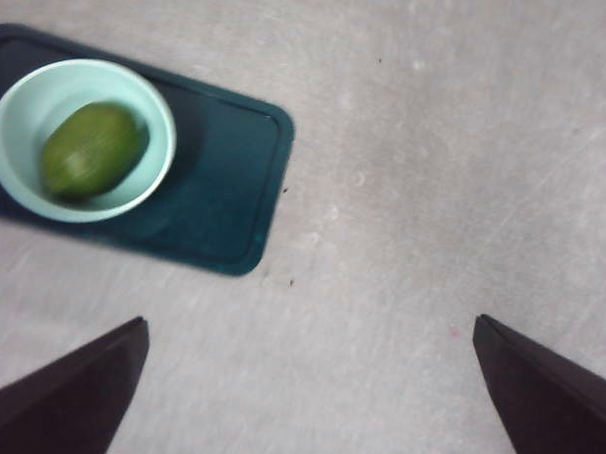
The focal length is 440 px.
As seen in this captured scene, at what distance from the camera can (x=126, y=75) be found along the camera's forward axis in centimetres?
33.4

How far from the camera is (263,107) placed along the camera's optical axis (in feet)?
1.333

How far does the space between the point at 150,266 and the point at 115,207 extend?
7.0 centimetres

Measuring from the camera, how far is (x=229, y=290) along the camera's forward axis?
38.2 cm

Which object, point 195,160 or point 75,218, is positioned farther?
point 195,160

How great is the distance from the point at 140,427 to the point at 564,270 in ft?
1.375

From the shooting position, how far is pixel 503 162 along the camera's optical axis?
45.6 cm

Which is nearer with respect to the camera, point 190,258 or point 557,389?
point 557,389

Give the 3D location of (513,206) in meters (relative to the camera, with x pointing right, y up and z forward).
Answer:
(0.214, 0.021, 0.449)

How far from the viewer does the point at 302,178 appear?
41.1cm

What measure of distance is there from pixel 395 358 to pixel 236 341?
143 millimetres

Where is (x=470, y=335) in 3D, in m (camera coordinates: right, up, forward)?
(0.158, -0.102, 0.417)

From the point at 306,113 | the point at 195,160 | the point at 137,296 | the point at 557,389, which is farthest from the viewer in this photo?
the point at 306,113

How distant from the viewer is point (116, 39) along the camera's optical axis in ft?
1.310

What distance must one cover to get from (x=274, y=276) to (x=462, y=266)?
18.3cm

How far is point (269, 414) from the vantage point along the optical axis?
14.62 inches

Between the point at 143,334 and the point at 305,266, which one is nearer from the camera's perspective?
the point at 143,334

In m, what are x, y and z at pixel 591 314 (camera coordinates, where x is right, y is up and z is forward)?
(0.292, -0.089, 0.446)

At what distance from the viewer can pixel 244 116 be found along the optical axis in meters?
0.406

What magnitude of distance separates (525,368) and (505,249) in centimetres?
37.7

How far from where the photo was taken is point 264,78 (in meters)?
0.421

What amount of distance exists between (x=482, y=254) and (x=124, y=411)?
1.281 feet

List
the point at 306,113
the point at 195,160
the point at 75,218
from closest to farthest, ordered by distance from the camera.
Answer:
the point at 75,218, the point at 195,160, the point at 306,113
